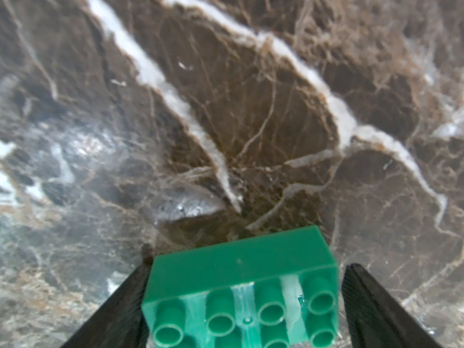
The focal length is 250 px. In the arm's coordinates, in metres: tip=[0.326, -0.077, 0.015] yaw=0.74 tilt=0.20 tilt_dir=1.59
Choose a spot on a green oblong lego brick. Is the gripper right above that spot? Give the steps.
Green oblong lego brick: at (169, 323)
Where the gripper would land: (246, 278)
Error right in the image ≈ -0.024 m
Error up in the image ≈ 0.007 m (measured in the arm's xy plane; from this camera angle, the point appears below the landing spot)
Image right, in the arm's axes = (cos(yaw), sin(yaw)) = (cos(0.74), sin(0.74)) = (0.738, 0.674)
Image up, in the arm's axes = (-sin(yaw), cos(yaw)) = (-0.674, 0.738)
Move = error right · image right + error up · image up = -0.024 · (0.738, 0.674) + 0.007 · (-0.674, 0.738) = (-0.022, -0.011) m
Goal = tip + move = (0.326, -0.077) + (-0.022, -0.011) = (0.304, -0.088) m
Distance to move = √((-0.022)² + (-0.011)²) = 0.025 m
Lined up (within 0.02 m)? 0.025 ≥ 0.02, so no
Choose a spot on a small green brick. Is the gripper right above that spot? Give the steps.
Small green brick: at (236, 298)
Where the gripper would land: (246, 278)
Error right in the image ≈ -0.005 m
Error up in the image ≈ 0.008 m (measured in the arm's xy plane; from this camera angle, the point appears below the landing spot)
Image right, in the arm's axes = (cos(yaw), sin(yaw)) = (cos(0.74), sin(0.74)) = (0.738, 0.674)
Image up, in the arm's axes = (-sin(yaw), cos(yaw)) = (-0.674, 0.738)
Move = error right · image right + error up · image up = -0.005 · (0.738, 0.674) + 0.008 · (-0.674, 0.738) = (-0.009, 0.003) m
Goal = tip + move = (0.326, -0.077) + (-0.009, 0.003) = (0.317, -0.074) m
Distance to move = √((-0.009)² + 0.003²) = 0.009 m
Lined up (within 0.02 m)? 0.009 < 0.02, so yes
